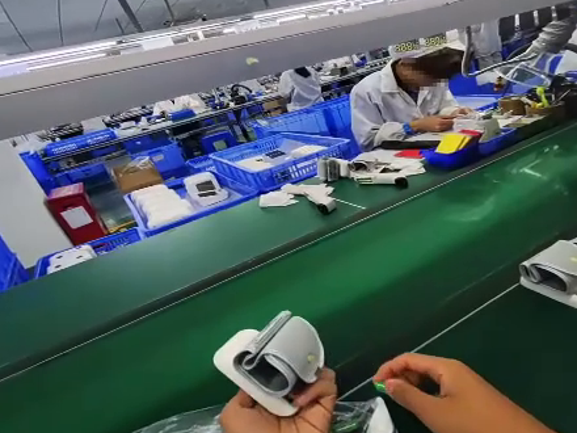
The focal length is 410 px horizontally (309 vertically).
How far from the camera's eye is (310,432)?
15.98 inches

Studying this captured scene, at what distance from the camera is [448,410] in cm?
37.4

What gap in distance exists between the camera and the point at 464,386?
1.244 ft

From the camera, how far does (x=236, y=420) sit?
420mm

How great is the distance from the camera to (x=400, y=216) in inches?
45.65

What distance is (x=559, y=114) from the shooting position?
1.256 meters

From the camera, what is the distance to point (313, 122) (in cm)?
325.4

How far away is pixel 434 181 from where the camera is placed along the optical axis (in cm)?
102.2

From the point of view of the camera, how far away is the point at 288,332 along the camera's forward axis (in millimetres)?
425
